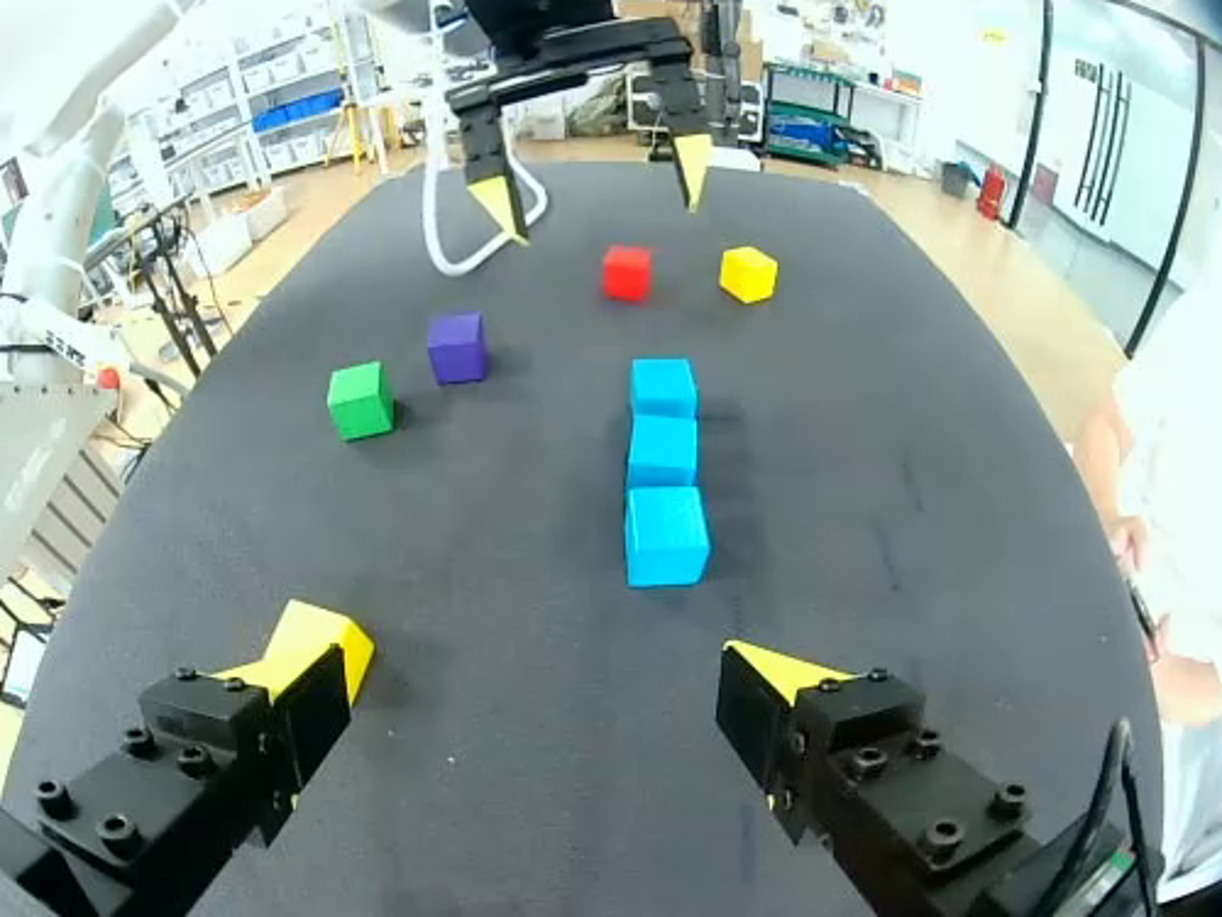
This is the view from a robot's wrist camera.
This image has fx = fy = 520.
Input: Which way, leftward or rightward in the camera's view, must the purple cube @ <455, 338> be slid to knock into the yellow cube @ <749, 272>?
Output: rightward
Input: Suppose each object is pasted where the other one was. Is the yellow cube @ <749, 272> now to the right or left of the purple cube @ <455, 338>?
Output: left
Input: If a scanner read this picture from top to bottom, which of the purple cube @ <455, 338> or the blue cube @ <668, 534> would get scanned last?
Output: the blue cube
